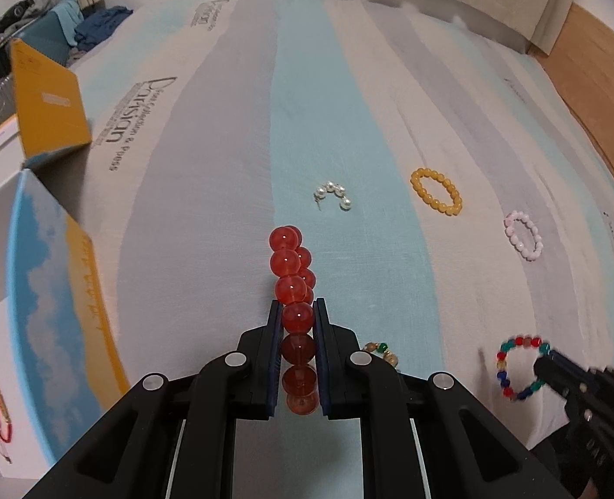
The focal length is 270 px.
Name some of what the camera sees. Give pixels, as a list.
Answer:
- red cord bracelet [1, 409]
- red bead bracelet [293, 289]
- yellow box [49, 101]
- ring [517, 367]
- blue-and-yellow lid [59, 291]

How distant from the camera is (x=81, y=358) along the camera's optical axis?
121 millimetres

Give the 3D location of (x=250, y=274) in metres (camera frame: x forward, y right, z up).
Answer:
(0.221, -0.047, -0.021)

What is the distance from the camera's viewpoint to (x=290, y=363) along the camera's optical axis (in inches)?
4.21

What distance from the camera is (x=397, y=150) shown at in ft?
1.040

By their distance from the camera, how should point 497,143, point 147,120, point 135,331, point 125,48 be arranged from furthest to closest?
point 125,48 > point 497,143 > point 147,120 > point 135,331

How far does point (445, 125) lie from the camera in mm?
373

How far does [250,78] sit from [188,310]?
385 millimetres

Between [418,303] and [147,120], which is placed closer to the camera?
[418,303]

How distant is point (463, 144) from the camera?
351 millimetres

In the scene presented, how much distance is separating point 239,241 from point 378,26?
81.9 centimetres

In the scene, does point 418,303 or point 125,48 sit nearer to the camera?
point 418,303

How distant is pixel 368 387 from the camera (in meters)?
0.066

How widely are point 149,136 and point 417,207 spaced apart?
0.348 m

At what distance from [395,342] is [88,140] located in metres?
0.468

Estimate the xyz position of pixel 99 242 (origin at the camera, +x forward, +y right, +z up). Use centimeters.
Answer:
(21.5, -21.2, 0.7)

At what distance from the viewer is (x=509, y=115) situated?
0.459 meters

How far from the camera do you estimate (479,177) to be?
31.6cm
